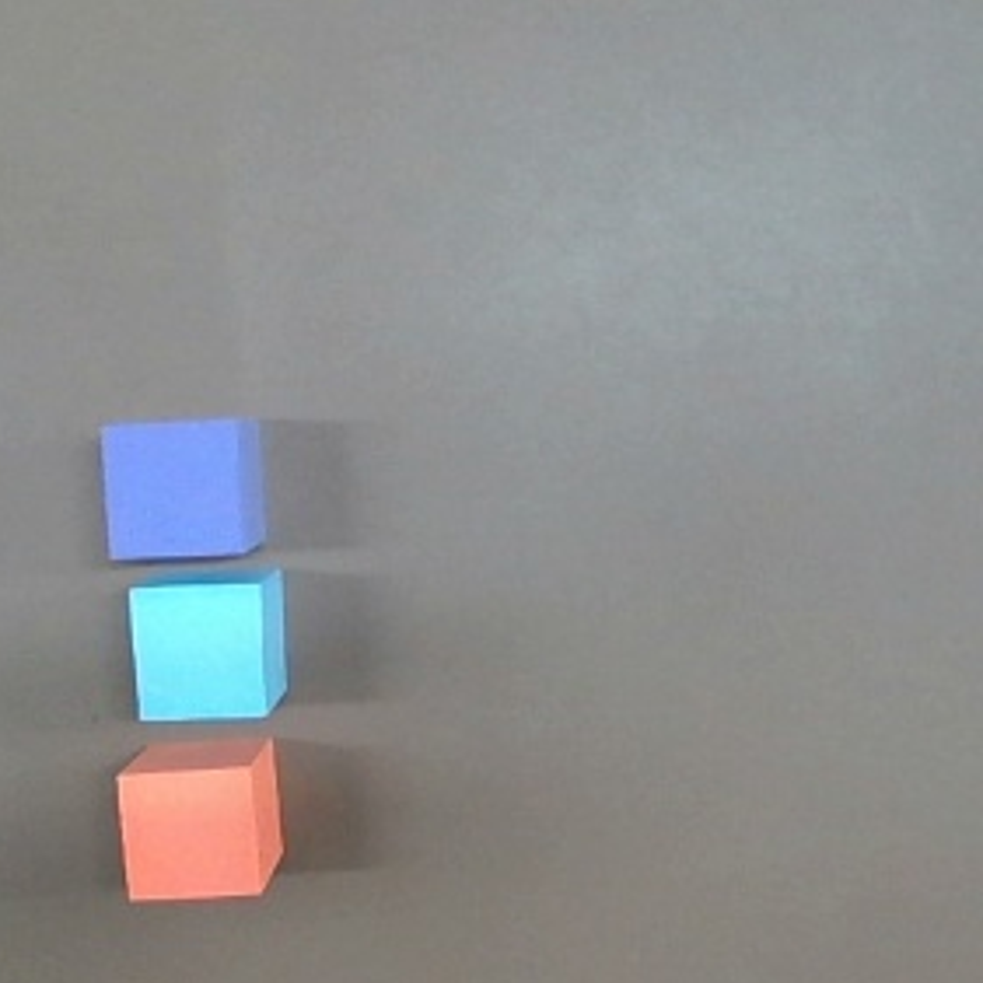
- If the robot must leave behind whichever item appears nearer the top of the photo, which of the sky-blue block at (208, 627) or the orange block at (197, 802) does it take?
- the orange block
- Which way should the orange block at (197, 802) slide to reach the nearer side edge of the photo, right or left?
- left
- To tow the sky-blue block at (208, 627) further from the centre of the photo, which side of it should the rope be tied to, left or right?
- left
